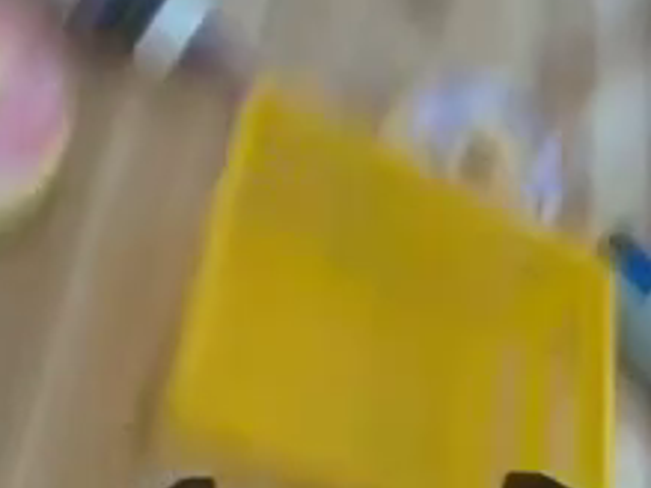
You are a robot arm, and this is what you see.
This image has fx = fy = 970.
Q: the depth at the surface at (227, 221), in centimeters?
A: 28.0 centimeters
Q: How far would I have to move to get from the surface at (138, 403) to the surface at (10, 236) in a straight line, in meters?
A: 0.067 meters
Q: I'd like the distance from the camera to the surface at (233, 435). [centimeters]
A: 28.0 centimeters
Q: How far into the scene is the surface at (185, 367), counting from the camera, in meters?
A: 0.259 meters
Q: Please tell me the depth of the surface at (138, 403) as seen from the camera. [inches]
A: 12.0 inches
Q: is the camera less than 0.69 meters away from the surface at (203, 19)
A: yes
